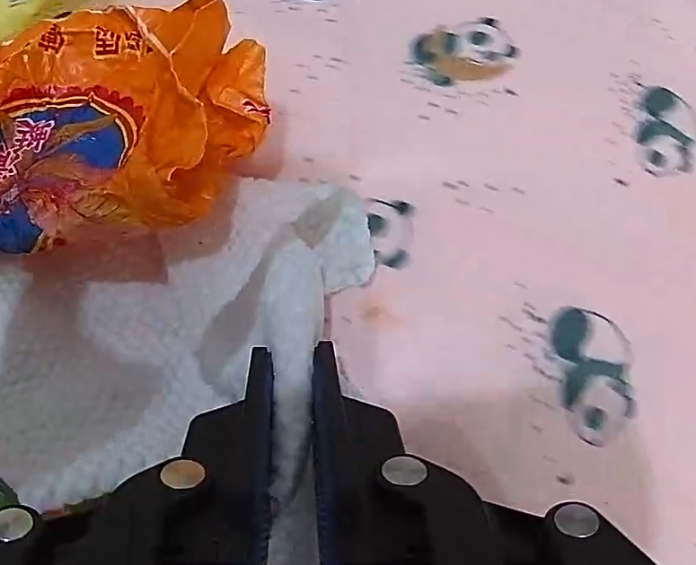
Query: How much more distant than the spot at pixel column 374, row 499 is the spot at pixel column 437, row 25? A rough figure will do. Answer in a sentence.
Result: How much farther the spot at pixel column 437, row 25 is than the spot at pixel column 374, row 499 from the camera: 10 cm.
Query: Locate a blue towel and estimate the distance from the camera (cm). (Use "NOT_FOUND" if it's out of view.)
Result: NOT_FOUND
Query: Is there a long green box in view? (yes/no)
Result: no
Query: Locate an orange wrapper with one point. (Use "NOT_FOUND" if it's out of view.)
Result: column 84, row 128
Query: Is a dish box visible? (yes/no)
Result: no
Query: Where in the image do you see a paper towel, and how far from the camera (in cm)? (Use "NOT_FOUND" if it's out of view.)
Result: column 131, row 344, 13 cm
